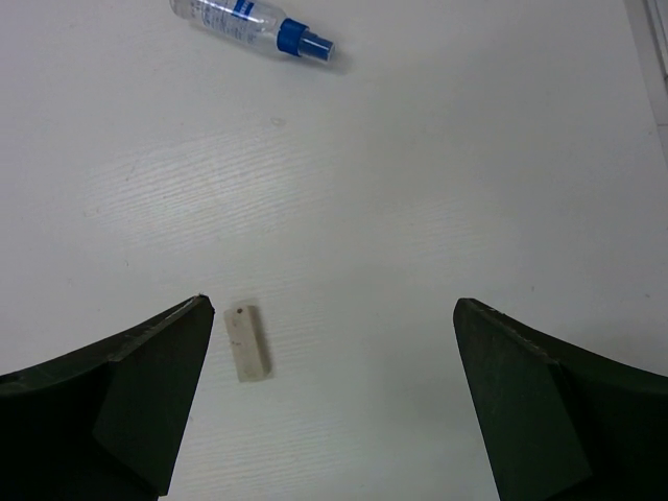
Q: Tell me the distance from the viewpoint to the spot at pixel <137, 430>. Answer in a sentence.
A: The camera sees the spot at pixel <137, 430> at a depth of 96 mm.
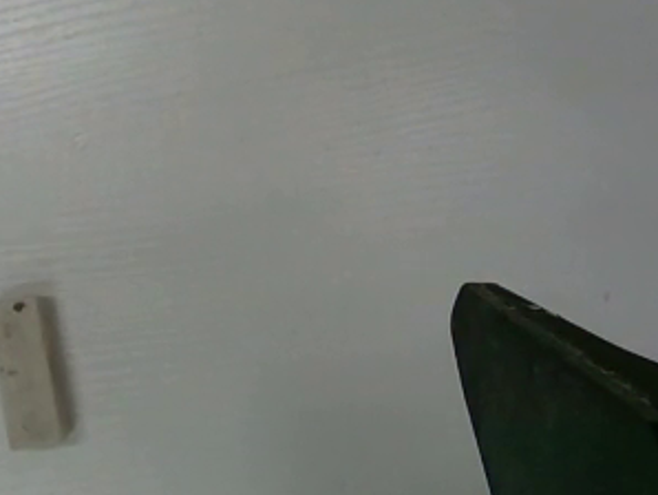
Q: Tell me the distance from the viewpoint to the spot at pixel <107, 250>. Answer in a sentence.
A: The camera sees the spot at pixel <107, 250> at a depth of 312 mm.
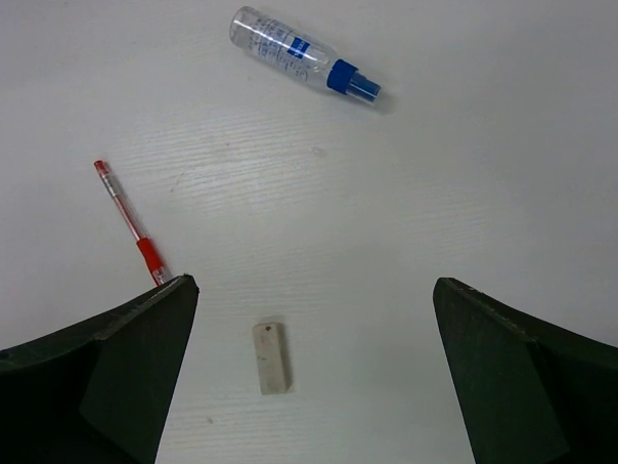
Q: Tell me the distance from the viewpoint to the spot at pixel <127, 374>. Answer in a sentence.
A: The camera sees the spot at pixel <127, 374> at a depth of 99 mm.
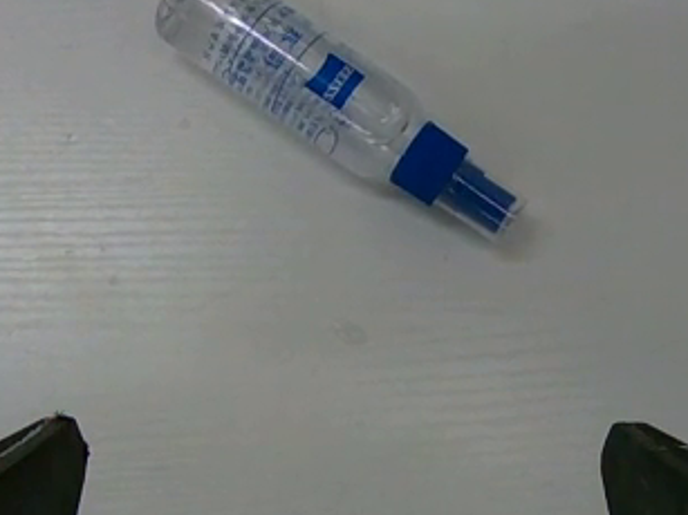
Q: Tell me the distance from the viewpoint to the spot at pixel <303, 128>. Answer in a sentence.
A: The camera sees the spot at pixel <303, 128> at a depth of 282 mm.
